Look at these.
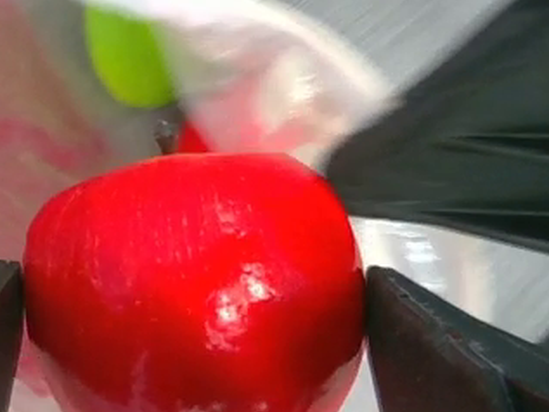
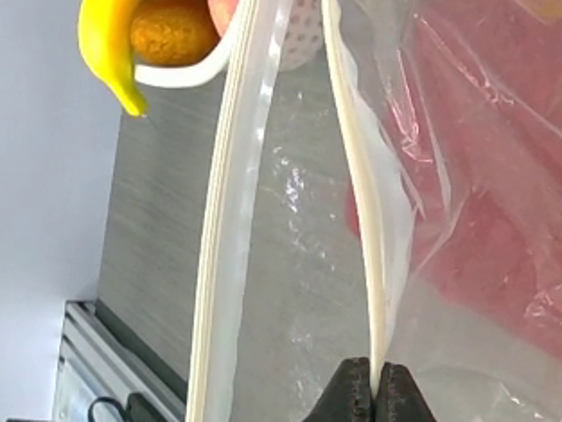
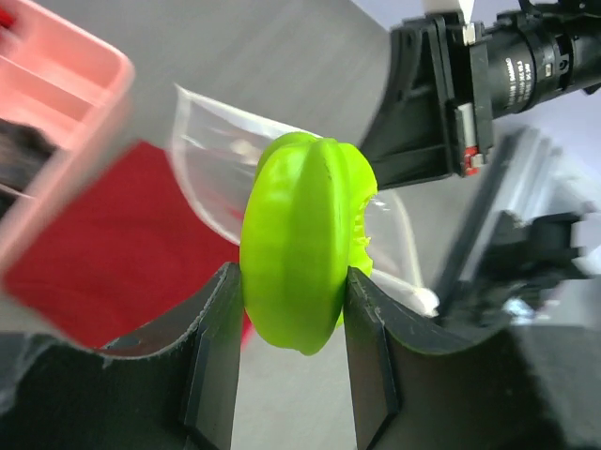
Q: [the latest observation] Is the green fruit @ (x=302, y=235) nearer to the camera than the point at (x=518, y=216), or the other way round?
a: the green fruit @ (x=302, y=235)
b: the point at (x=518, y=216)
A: a
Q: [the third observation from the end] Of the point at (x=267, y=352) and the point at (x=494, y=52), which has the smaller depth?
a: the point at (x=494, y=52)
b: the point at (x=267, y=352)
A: b
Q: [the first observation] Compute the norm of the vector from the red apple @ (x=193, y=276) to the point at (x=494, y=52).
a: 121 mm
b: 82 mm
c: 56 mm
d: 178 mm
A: b
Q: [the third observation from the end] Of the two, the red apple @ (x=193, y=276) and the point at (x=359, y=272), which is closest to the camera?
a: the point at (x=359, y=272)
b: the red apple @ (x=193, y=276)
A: b
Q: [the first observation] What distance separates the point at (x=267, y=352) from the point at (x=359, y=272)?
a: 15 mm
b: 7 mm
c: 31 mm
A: c
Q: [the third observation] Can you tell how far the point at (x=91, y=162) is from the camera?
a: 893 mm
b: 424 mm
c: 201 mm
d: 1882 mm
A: b
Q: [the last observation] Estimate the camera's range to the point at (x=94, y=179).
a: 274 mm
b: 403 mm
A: b
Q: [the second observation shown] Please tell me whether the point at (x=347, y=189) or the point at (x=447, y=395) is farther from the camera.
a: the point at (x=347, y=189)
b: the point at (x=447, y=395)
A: a
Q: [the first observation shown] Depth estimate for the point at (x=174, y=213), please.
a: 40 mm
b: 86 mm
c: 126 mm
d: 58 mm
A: c
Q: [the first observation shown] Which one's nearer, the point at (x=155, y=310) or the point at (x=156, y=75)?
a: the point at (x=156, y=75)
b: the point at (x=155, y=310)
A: b
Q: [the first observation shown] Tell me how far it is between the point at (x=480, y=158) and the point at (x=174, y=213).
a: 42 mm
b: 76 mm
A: b
